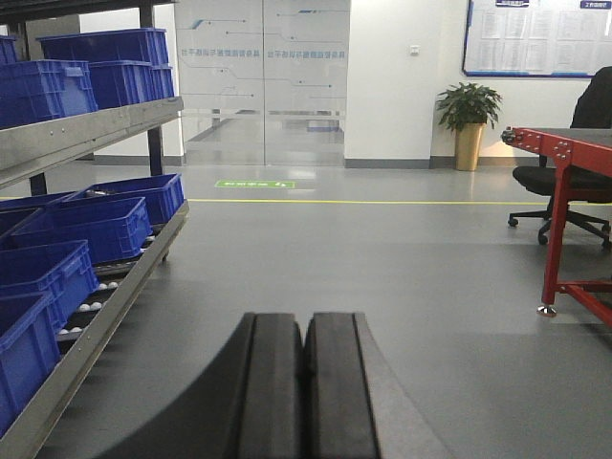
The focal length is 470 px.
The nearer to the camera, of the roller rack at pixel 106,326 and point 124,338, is the roller rack at pixel 106,326.
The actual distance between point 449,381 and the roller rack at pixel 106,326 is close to 3.8 ft.
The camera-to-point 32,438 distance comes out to 3.0 ft.
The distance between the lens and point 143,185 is 7.4 ft.
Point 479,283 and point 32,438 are 6.8 ft apart.
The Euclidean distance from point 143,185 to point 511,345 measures 5.7 ft.
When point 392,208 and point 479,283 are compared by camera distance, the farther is point 392,208.
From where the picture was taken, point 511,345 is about 6.1 ft away.
